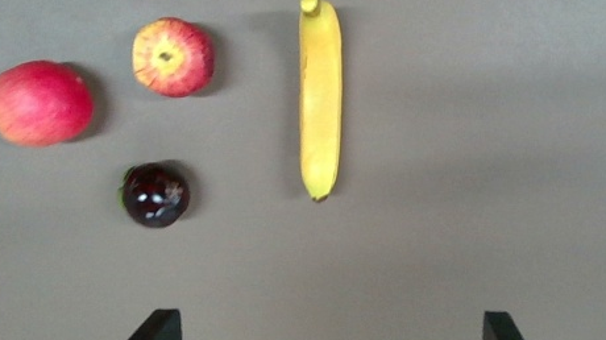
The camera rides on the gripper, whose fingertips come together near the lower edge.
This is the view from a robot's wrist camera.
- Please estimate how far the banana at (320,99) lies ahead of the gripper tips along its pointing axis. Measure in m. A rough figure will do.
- 0.31 m.
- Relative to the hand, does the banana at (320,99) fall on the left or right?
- Left.
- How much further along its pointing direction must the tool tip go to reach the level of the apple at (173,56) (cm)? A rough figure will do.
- 28 cm.
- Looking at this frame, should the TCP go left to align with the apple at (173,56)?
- Yes.
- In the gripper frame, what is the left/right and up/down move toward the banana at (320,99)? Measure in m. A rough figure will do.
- Left by 0.03 m, up by 0.08 m.
